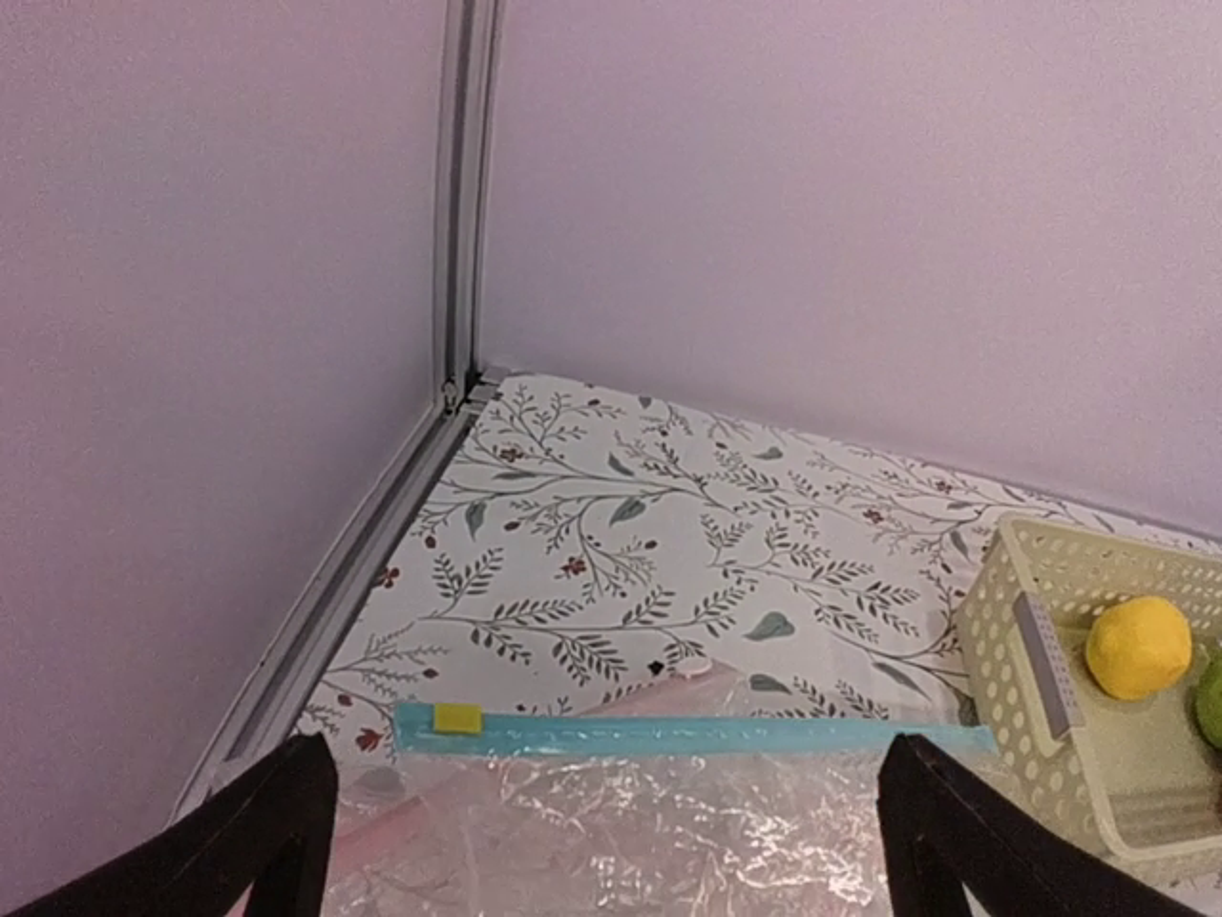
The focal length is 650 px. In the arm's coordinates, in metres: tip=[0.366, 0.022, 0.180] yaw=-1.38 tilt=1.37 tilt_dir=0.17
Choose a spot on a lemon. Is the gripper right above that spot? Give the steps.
Lemon: at (1138, 644)
Spot straight below the gripper: (562, 906)
Offset right in the picture ≈ 0.343 m
Offset up in the picture ≈ 0.120 m
Picture right, in the arm's axes = (cos(yaw), sin(yaw)) = (cos(-1.38), sin(-1.38)) = (0.190, -0.982)
Picture up, in the arm's axes = (-sin(yaw), cos(yaw)) = (0.982, 0.190)
Move = offset right × picture right + offset up × picture up = 0.343 × (0.190, -0.982) + 0.120 × (0.982, 0.190) = (0.183, -0.314) m
Target = tip + move = (0.366, 0.022) + (0.183, -0.314) = (0.549, -0.292) m
Length of the move = √(0.183² + (-0.314)²) = 0.363 m
Lined up (within 0.02 m)? 0.363 ≥ 0.02, so no
